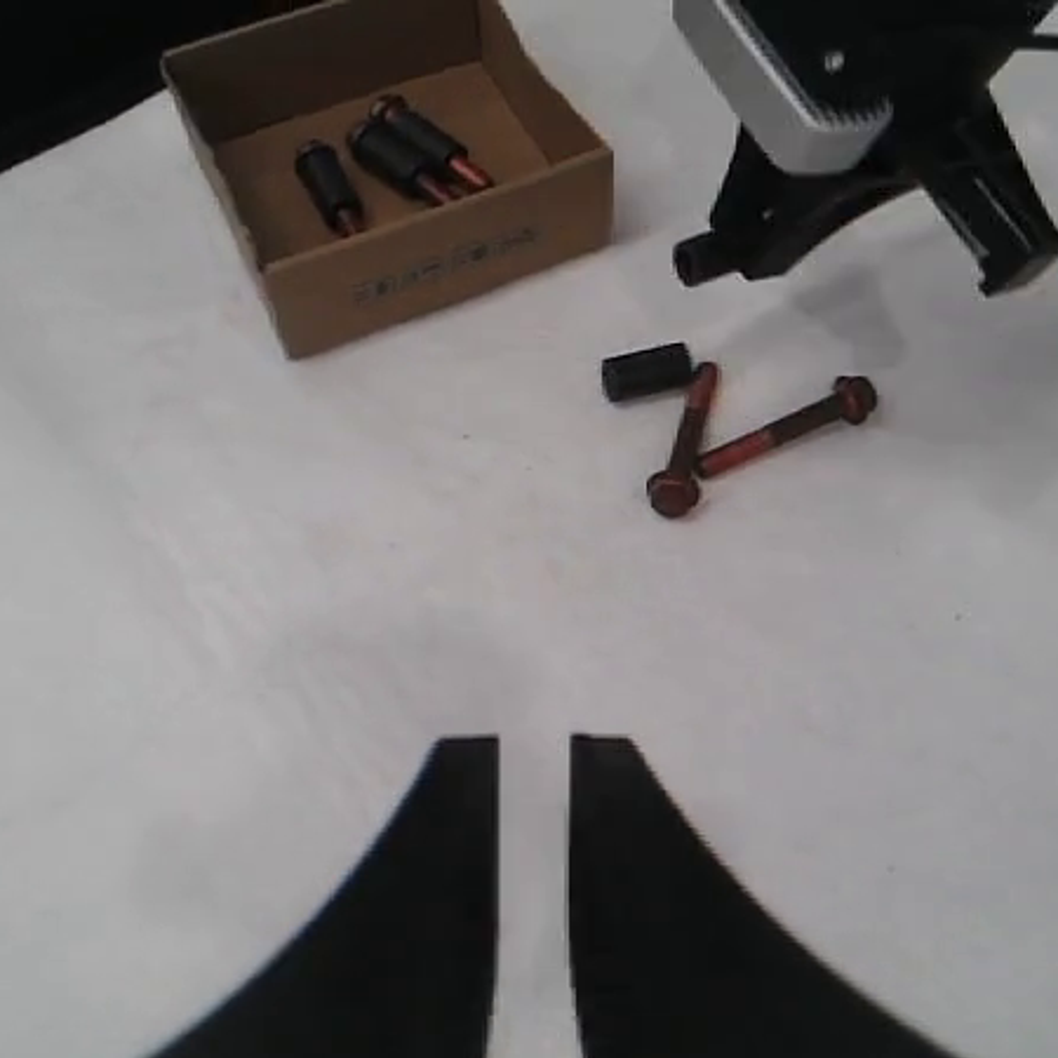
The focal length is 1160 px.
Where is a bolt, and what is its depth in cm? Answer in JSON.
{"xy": [852, 400], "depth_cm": 43.7}
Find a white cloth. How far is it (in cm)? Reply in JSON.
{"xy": [139, 598], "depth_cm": 42.0}
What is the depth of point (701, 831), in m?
0.367
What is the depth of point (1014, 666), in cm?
39.1
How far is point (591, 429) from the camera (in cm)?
45.1
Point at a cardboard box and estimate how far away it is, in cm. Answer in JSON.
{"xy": [288, 81], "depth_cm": 53.6}
